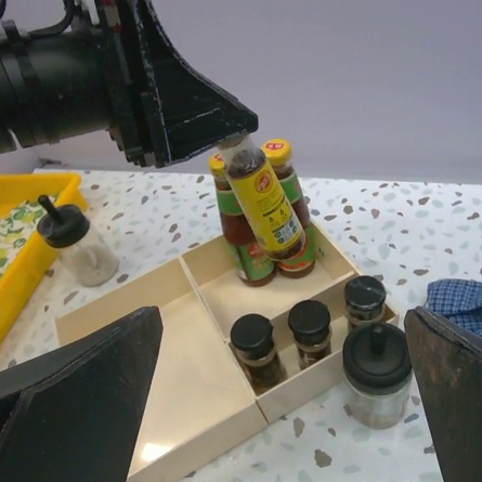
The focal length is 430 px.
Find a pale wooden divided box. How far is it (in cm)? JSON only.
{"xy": [205, 408], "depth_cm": 48.0}
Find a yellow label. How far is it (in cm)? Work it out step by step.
Position in the image: (277, 228)
Edges: (248, 219), (287, 200)
Size in pixels = sqrt((287 - 248)**2 + (219 - 200)**2) = 43 px
Physical size ~ 3.8 cm
Depth = focal length * physical size / size in pixels = 430 * 3.8 / 43 = 38.0 cm
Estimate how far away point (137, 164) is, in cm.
27.0
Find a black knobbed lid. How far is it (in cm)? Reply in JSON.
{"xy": [376, 351], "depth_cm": 36.5}
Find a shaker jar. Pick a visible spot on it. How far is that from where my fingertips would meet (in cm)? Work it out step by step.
Where the fingertips would meet: at (280, 317), depth ~ 14.9 cm
Shaker jar: at (65, 228), depth ~ 55.2 cm
Ahead = object depth - fingertip depth = 55.2 - 14.9 = 40.3 cm
Right of the fingertips ~ -28.5 cm
Down from the fingertips ~ -6.8 cm
Total distance = sqrt(ahead**2 + right**2 + down**2) = sqrt(40.3**2 + (-28.5)**2 + (-6.8)**2) = 49.8 cm
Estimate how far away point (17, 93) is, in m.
0.224
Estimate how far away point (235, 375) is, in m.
0.501
